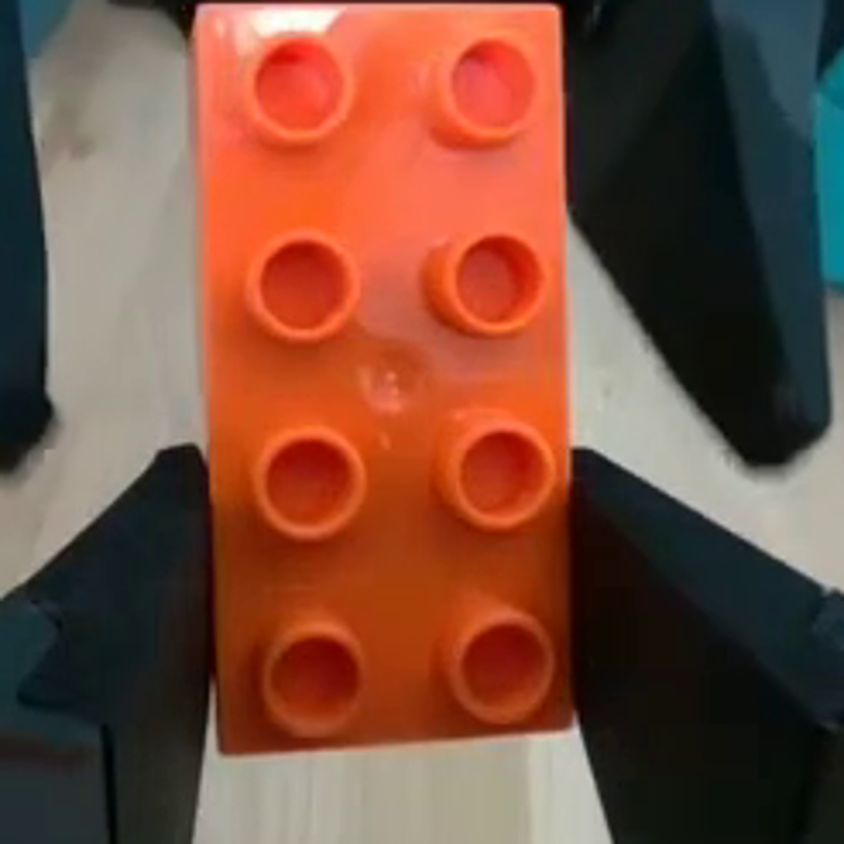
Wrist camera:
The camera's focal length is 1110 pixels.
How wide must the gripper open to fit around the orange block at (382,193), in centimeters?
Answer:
3.1 centimeters
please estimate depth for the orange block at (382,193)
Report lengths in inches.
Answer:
3.8 inches
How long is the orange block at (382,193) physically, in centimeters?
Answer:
6.3 centimeters
